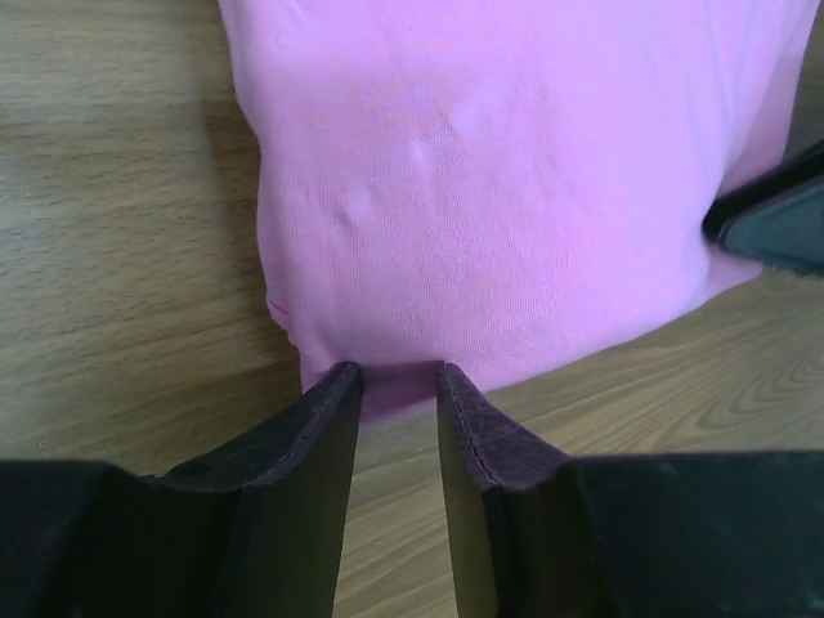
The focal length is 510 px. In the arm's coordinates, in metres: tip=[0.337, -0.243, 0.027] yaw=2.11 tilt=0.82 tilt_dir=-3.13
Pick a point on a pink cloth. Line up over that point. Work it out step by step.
Pink cloth: at (493, 174)
Going straight down, the gripper lands at: (395, 371)
Gap right in the image ≈ 0.033 m
Gap up in the image ≈ 0.056 m
Image right, in the arm's axes = (cos(yaw), sin(yaw)) = (cos(2.11), sin(2.11)) = (-0.513, 0.858)
Image up, in the arm's axes = (-sin(yaw), cos(yaw)) = (-0.858, -0.513)
Move = gap right × image right + gap up × image up = 0.033 × (-0.513, 0.858) + 0.056 × (-0.858, -0.513) = (-0.065, 0.000) m
Goal = tip + move = (0.337, -0.243) + (-0.065, 0.000) = (0.272, -0.243) m
Length of the move = √((-0.065)² + 0.000²) = 0.065 m
Lined up before the move (within 0.02 m)? 0.065 ≥ 0.02, so no
